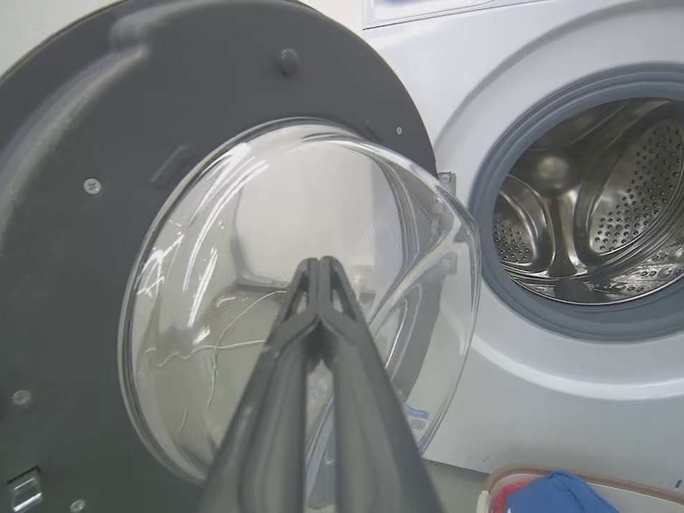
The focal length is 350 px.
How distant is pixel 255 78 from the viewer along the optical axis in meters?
0.208

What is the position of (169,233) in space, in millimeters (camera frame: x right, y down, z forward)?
(-92, -12, 182)

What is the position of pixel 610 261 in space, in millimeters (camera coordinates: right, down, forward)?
(593, 12, 784)

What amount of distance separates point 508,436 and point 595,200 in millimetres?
530

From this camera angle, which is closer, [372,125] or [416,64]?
[372,125]

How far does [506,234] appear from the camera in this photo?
2.727 feet

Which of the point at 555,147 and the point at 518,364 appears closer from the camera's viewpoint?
the point at 518,364

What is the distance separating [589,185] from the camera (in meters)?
0.756

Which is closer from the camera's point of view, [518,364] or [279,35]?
[279,35]

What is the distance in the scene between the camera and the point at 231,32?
193 millimetres

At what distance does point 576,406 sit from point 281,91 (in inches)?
22.84

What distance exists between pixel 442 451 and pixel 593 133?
692mm

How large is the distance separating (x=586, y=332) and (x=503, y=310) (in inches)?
4.27

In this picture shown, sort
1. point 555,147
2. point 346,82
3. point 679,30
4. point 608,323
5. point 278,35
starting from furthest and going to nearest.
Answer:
point 555,147 → point 608,323 → point 679,30 → point 346,82 → point 278,35

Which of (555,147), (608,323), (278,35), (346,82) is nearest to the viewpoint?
(278,35)

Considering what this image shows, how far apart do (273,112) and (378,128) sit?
11.7cm

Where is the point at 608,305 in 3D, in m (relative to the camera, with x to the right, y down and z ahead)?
(0.363, 0.066, 0.484)

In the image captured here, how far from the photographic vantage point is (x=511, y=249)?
838mm

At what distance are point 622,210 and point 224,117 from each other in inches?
34.05

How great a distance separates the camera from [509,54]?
0.389 metres

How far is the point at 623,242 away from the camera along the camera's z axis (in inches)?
30.20

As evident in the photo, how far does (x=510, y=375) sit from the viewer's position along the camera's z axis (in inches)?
20.92

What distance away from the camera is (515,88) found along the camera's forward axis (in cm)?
41.6
